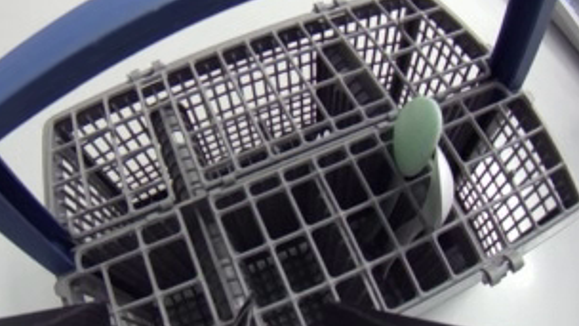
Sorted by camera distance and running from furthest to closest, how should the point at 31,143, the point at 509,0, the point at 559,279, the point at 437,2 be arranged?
the point at 31,143, the point at 559,279, the point at 437,2, the point at 509,0

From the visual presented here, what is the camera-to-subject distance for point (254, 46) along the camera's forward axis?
20.3cm

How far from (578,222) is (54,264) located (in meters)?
0.34

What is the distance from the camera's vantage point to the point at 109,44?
0.08 m

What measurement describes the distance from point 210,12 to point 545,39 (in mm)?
406

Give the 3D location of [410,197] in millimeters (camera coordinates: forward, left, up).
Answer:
(164, -48, -13)

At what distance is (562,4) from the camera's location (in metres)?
0.34

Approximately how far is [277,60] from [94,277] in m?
0.13

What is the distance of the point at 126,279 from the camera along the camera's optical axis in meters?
0.16

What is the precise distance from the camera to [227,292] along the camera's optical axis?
0.15 meters

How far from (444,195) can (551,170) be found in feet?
0.21

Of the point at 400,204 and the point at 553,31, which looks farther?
the point at 553,31

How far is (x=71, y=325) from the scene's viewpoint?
3.19 inches

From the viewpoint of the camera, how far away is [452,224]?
159 mm

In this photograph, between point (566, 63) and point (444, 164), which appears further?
point (566, 63)

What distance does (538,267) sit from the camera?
0.27 m

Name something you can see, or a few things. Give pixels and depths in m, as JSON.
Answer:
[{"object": "pale handle", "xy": [419, 149], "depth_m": 0.151}]

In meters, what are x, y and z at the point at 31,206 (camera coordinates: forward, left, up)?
(0.122, 0.084, -0.013)
